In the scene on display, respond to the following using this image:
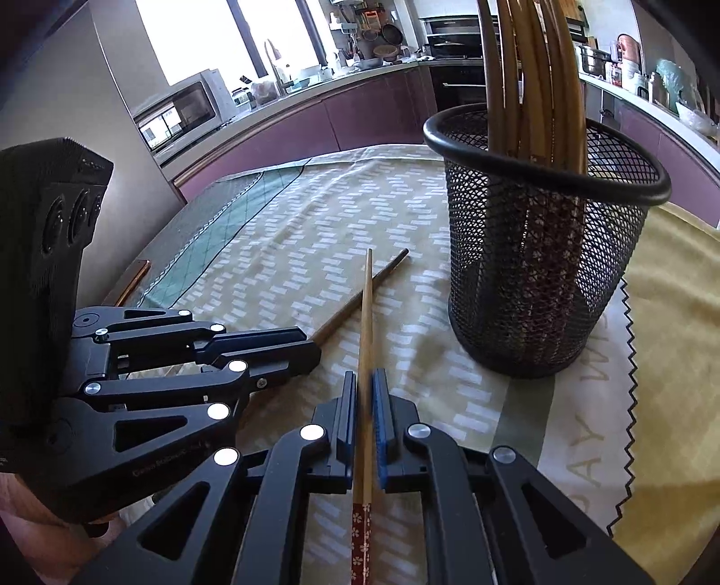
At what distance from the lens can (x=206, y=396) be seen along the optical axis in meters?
0.09

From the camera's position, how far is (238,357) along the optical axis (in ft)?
0.37

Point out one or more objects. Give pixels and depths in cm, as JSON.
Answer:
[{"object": "light chopstick", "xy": [367, 315], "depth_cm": 14.3}]

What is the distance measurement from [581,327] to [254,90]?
169.2 centimetres

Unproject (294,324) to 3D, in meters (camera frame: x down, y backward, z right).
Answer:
(0.008, -0.167, -0.041)

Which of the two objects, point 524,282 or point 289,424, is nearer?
point 524,282

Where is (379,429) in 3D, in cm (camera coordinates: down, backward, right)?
(3.8, -8.3, 0.6)

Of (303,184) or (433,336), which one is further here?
(303,184)

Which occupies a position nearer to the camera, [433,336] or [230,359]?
[230,359]

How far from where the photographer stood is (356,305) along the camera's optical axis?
0.533 feet

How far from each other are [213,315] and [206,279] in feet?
0.19

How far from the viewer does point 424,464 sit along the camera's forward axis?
69 millimetres

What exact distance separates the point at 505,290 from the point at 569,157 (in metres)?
0.06

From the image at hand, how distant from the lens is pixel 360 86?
107.9cm

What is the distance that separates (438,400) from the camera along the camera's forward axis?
116 mm

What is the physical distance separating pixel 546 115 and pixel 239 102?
162.3 centimetres

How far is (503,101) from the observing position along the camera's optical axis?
3.13 inches

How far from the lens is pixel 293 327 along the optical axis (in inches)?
5.81
